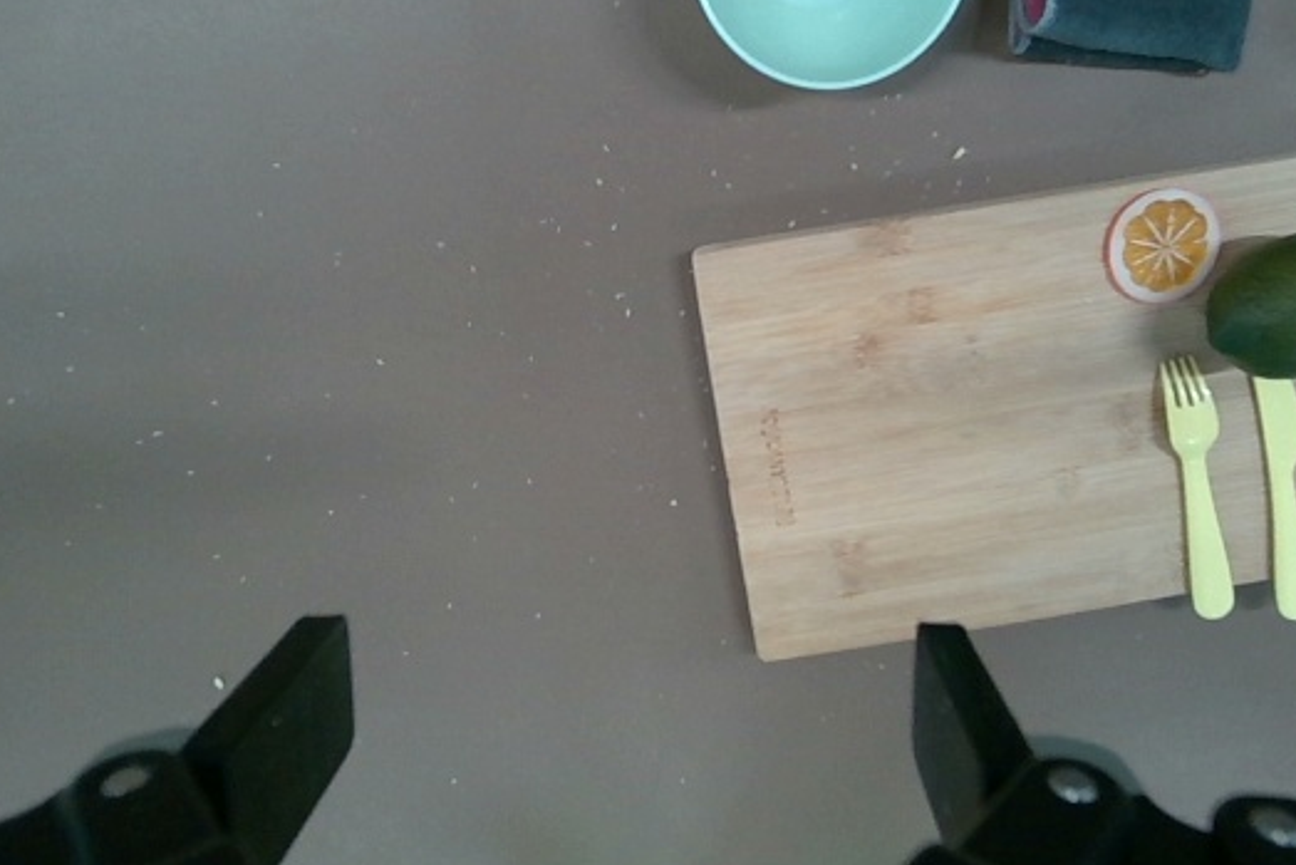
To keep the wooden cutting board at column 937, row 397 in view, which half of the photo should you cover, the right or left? Left
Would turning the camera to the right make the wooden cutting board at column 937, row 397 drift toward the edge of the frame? No
